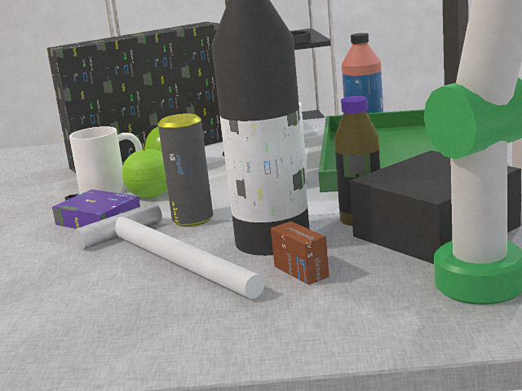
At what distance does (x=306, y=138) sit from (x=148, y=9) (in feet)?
10.22

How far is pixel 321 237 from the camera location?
79.7cm

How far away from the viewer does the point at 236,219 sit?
891 millimetres

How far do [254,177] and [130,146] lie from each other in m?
0.47

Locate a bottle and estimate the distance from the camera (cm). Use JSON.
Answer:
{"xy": [363, 73], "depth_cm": 131.1}

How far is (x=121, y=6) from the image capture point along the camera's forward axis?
4.20 m

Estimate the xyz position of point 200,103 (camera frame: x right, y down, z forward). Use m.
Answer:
(-0.101, -0.154, 1.317)

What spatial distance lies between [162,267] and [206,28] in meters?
0.54

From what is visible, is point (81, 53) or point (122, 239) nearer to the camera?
point (122, 239)

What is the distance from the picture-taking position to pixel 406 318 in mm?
717

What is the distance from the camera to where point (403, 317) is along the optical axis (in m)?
0.72

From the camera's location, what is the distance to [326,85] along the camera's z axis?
14.719 ft

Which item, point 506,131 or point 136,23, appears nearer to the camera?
point 506,131

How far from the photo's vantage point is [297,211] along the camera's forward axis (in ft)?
2.88

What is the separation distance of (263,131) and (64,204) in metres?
0.34

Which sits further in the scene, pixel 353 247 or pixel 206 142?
pixel 206 142

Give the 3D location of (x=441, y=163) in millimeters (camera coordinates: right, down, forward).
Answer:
(208, -37, 909)

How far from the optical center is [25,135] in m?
4.35

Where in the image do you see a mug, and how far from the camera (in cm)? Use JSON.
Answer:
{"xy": [99, 158], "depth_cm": 111.4}
